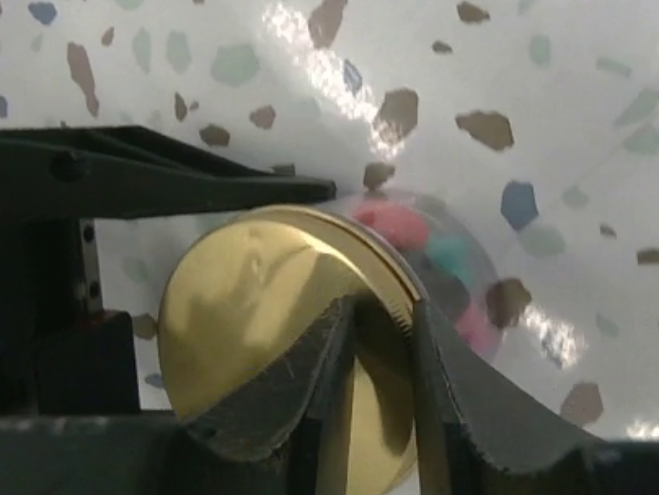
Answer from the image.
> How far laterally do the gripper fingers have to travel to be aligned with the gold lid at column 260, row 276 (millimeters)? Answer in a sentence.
I need to move sideways to line up with the gold lid at column 260, row 276, and the move is 31mm to the left.
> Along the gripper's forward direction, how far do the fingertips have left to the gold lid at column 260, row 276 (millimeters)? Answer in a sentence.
In the gripper's forward direction, the gap from the tips to the gold lid at column 260, row 276 measures 14mm.
